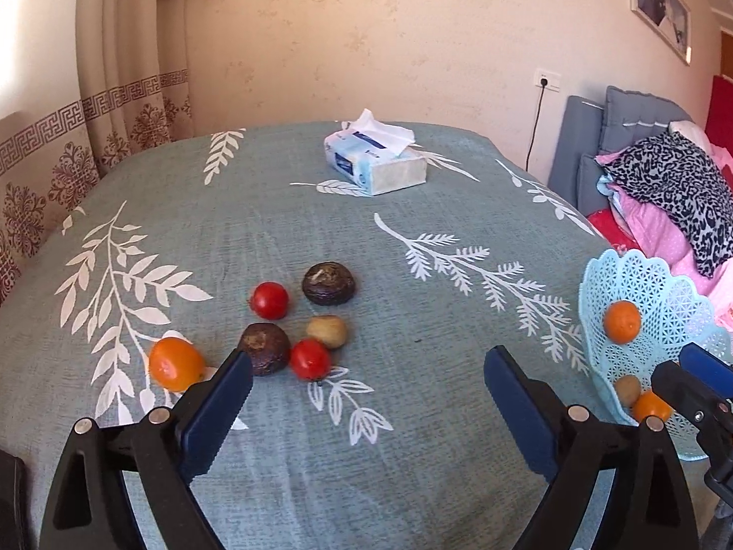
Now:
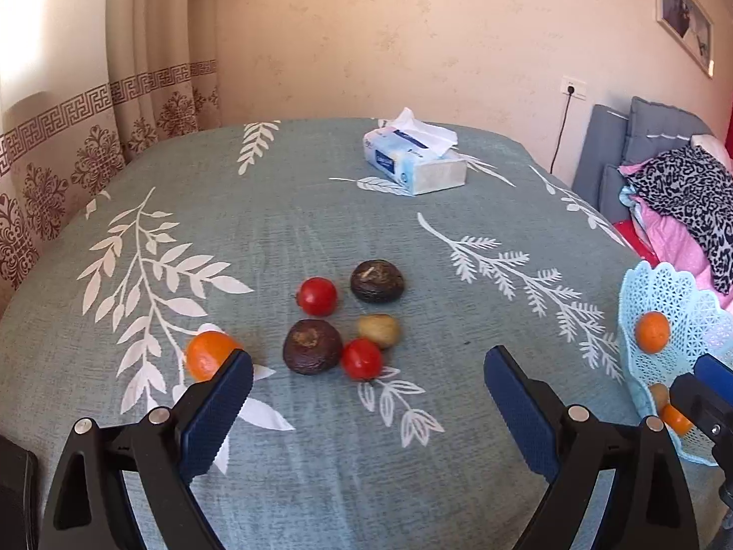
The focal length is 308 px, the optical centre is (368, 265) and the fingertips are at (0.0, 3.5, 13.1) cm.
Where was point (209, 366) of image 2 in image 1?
[168, 370]
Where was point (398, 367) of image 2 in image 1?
[347, 366]
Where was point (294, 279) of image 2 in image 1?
[250, 285]
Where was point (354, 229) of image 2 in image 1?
[311, 232]
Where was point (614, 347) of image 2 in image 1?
[580, 339]
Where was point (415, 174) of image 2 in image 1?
[372, 174]
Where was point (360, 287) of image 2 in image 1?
[310, 290]
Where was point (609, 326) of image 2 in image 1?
[575, 318]
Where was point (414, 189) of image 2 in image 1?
[372, 189]
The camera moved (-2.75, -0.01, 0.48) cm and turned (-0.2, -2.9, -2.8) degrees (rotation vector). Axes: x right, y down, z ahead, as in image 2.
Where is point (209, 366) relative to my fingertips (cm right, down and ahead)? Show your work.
In image 1: (168, 370)
Lens distortion: too large to triangulate
Depth by eye ≈ 15.9 cm
Right of the camera ≈ -9.4 cm
Down from the camera ≈ 6.0 cm
Offset = (right, down, depth) − fingertips = (-9.4, 6.0, 15.9) − (0.0, 3.5, 13.1) = (-9.4, 2.5, 2.8) cm
Between the fingers? no
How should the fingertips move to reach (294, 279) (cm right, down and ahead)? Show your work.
In image 1: (250, 285)
Lens distortion: too large to triangulate
Depth by eye ≈ 25.4 cm
Right of the camera = (x − centre x) × depth ÷ focal length = (294 − 368) × 25.4 ÷ 308 = -6.1 cm
Down from the camera = (y − centre y) × depth ÷ focal length = (279 − 265) × 25.4 ÷ 308 = 1.2 cm
Offset = (right, down, depth) − fingertips = (-6.1, 1.2, 25.4) − (0.0, 3.5, 13.1) = (-6.1, -2.3, 12.3) cm
Between the fingers? no
